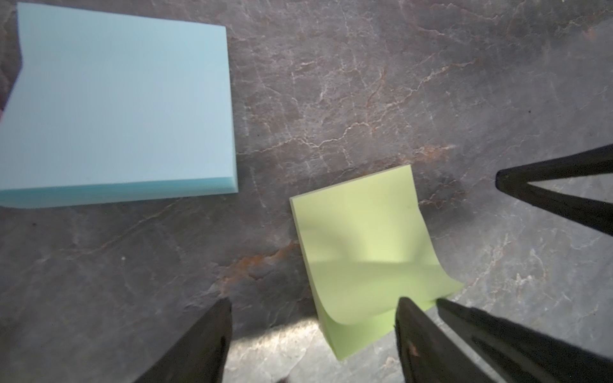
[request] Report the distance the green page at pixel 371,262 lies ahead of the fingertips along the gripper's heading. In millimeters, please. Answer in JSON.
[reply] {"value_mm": 34}
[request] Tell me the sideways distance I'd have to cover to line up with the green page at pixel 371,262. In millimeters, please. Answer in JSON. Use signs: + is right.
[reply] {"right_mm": 37}
